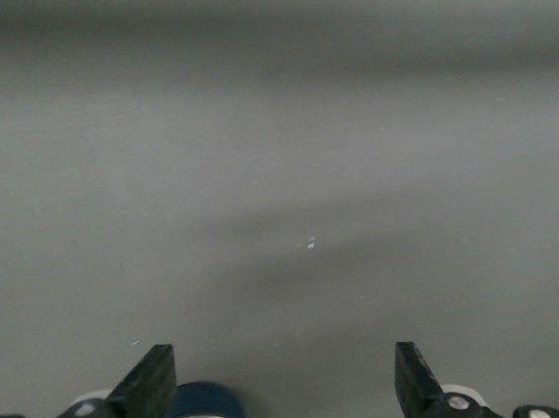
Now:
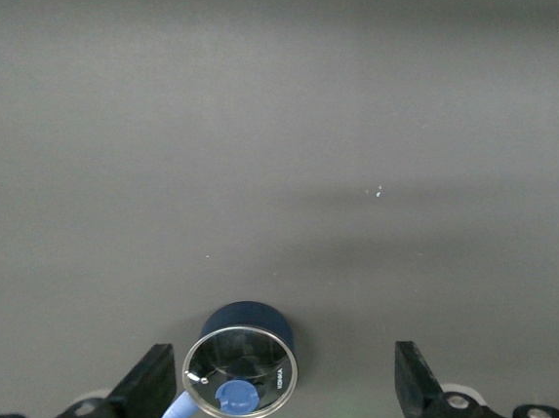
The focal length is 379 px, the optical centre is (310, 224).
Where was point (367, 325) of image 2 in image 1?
[319, 380]
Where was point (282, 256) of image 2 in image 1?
[220, 326]
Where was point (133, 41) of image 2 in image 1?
[15, 117]
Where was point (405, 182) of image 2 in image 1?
[335, 230]
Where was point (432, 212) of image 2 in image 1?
[365, 255]
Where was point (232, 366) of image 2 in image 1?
out of view
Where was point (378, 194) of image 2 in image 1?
[310, 245]
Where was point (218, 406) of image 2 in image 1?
out of view
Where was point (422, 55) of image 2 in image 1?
[333, 107]
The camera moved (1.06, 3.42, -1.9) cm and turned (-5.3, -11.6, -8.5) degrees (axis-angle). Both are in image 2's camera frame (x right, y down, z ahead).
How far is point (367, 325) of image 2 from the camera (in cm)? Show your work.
Same point in image 1: (319, 380)
Lens distortion: small
With the camera's turn undone = (319, 380) rotated by (5.3, 11.6, 8.5) degrees = (375, 348)
Shift in y = 348 − 325 = 23 px
Pixels from centre = 348 − 224 = 124 px
Depth = (focal length × move down − pixels from centre × move ahead) ÷ shift = (379 × 3.42 − 124 × (-1.9)) ÷ 23 = (1296.18 − (-235.6)) ÷ 23 = 1531.78 ÷ 23 = 66.6 cm
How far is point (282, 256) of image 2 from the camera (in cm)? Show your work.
Same point in image 1: (220, 326)
Lens distortion: small
With the camera's turn undone = (220, 326) rotated by (5.3, 11.6, 8.5) degrees = (288, 279)
Shift in y = 279 − 256 = 23 px
Pixels from centre = 279 − 224 = 55 px
Depth = (focal length × move down − pixels from centre × move ahead) ÷ shift = (379 × 3.42 − 55 × (-1.9)) ÷ 23 = (1296.18 − (-104.5)) ÷ 23 = 1400.68 ÷ 23 = 60.9 cm
